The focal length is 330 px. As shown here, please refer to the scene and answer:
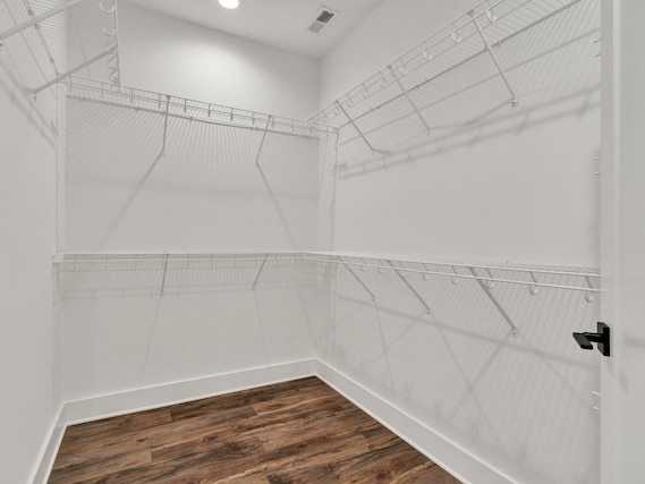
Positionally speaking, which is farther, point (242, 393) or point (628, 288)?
point (242, 393)

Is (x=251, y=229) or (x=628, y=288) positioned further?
(x=251, y=229)

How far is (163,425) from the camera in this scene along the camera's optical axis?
1984 millimetres

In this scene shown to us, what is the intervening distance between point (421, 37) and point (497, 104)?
2.31 ft

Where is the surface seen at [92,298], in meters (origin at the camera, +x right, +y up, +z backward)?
(-1.47, -0.36, -2.04)

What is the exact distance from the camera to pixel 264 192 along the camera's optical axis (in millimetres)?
2620

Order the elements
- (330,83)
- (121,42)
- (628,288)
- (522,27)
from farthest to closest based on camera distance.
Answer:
1. (330,83)
2. (121,42)
3. (522,27)
4. (628,288)

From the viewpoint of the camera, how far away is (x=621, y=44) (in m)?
0.65

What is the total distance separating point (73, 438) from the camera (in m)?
1.82

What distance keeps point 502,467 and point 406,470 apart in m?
0.45

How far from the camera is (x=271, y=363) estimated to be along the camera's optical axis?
2656mm

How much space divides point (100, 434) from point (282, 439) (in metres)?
1.07

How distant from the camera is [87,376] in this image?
2018 millimetres

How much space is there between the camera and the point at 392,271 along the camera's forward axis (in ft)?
6.87

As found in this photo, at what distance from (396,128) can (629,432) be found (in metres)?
1.82

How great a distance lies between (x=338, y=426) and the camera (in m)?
2.04

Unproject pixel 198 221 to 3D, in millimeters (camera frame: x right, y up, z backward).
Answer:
(-906, 149, -2368)

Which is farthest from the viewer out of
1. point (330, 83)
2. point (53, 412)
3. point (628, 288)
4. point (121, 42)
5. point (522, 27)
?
point (330, 83)

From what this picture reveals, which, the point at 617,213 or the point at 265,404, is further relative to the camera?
the point at 265,404

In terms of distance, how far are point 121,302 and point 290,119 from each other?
175 cm

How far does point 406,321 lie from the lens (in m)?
1.99

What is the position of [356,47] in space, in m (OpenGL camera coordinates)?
(0.25, 1.44, -2.44)

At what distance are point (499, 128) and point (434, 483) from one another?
1672mm
